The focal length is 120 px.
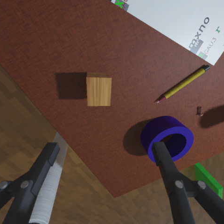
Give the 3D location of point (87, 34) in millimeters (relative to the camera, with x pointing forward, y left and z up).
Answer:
(194, 40, 125)

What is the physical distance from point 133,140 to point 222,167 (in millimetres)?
2286

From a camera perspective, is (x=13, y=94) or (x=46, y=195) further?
(x=13, y=94)

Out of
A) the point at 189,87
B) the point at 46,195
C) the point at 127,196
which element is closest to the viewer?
the point at 189,87

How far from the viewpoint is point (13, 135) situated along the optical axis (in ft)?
3.364

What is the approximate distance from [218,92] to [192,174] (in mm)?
1956

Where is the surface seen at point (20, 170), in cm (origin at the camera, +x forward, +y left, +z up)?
(120.9, 91.7, -59.2)

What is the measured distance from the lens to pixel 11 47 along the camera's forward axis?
187 mm

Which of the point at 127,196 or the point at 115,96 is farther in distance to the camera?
the point at 127,196

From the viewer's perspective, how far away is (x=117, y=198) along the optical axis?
5.573 feet

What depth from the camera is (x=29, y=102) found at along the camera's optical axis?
923mm

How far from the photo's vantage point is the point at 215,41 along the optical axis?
0.229 meters

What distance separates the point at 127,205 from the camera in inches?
71.83

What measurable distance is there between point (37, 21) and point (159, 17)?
0.190 metres

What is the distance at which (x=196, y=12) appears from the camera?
0.202 m

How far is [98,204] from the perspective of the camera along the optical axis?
1696 millimetres

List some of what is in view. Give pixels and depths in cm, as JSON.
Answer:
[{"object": "block", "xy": [98, 89], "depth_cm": 18.6}, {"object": "bolt", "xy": [200, 111], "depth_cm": 29.4}, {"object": "pen", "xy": [185, 82], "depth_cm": 24.9}]

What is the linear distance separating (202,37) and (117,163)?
0.347 metres
